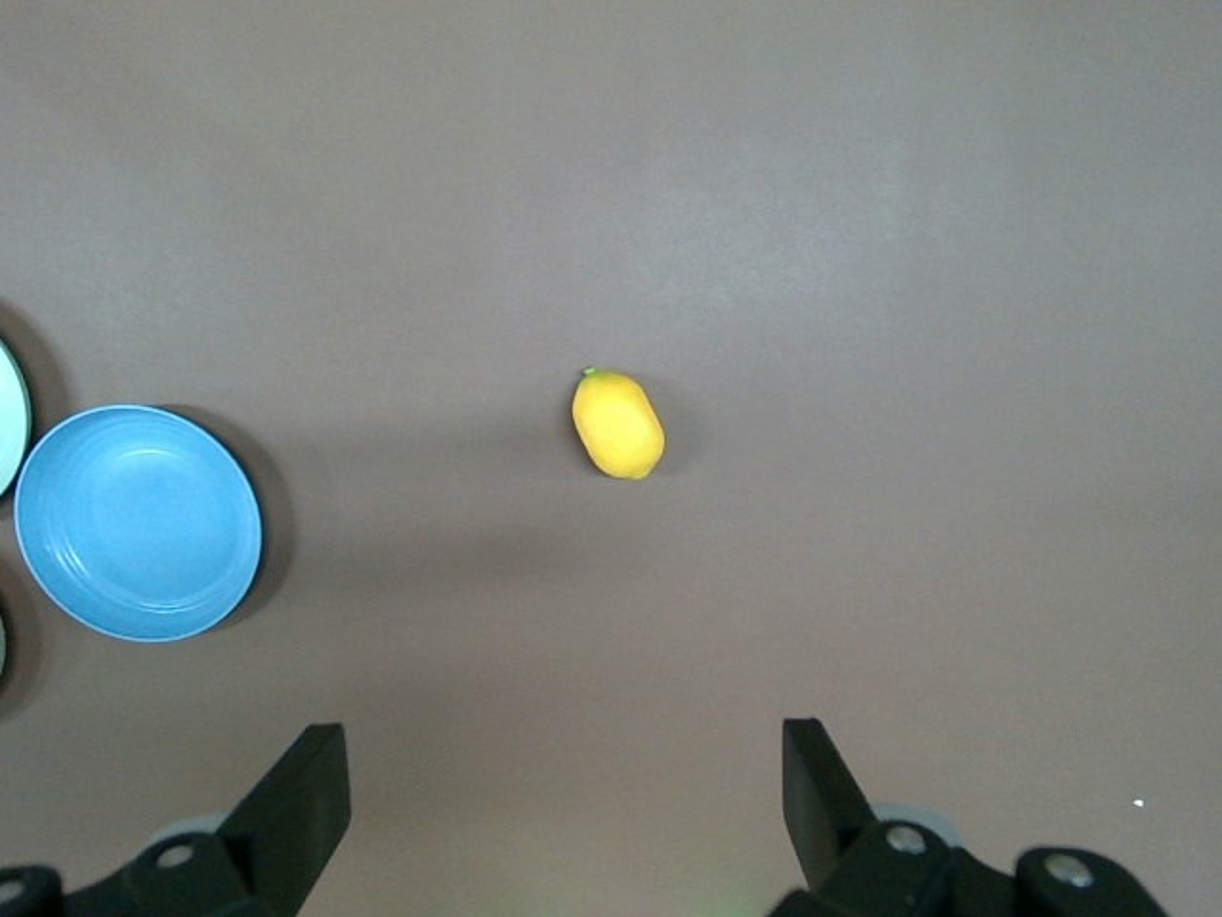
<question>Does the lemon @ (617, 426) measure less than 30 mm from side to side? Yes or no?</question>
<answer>no</answer>
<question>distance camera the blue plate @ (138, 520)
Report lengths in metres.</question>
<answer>About 0.605 m.</answer>
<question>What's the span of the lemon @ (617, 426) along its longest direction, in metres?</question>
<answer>That's around 0.094 m.</answer>
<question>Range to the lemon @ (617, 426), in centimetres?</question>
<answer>53.8 cm from the camera.</answer>
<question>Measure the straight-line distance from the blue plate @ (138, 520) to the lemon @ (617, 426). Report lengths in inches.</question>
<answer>roughly 16.0 in</answer>
